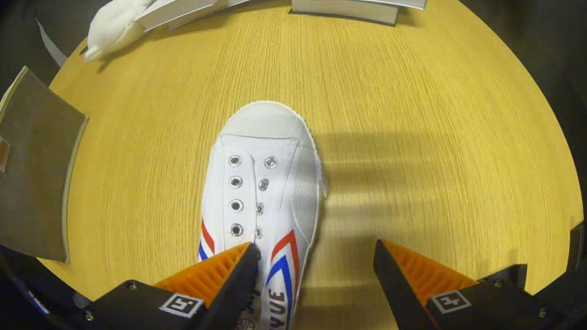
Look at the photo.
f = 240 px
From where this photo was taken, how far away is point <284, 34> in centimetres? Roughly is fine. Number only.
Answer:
27
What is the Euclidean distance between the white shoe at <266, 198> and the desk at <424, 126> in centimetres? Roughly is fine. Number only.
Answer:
16
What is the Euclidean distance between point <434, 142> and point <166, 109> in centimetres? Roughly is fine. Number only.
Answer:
30
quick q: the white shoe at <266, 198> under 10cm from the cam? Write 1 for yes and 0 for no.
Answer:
0
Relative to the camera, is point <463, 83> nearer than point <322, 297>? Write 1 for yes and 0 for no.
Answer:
0
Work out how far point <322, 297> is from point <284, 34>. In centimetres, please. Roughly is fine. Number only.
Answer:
35
